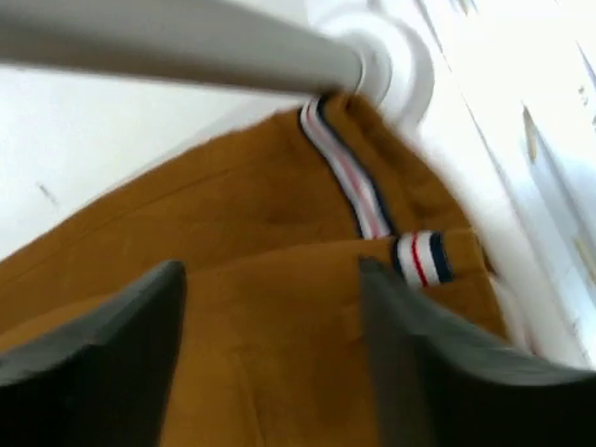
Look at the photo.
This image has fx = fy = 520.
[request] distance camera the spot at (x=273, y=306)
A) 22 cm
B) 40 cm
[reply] A) 22 cm
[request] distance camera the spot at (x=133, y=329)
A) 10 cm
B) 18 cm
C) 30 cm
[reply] A) 10 cm
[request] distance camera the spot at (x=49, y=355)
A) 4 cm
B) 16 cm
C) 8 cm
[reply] C) 8 cm
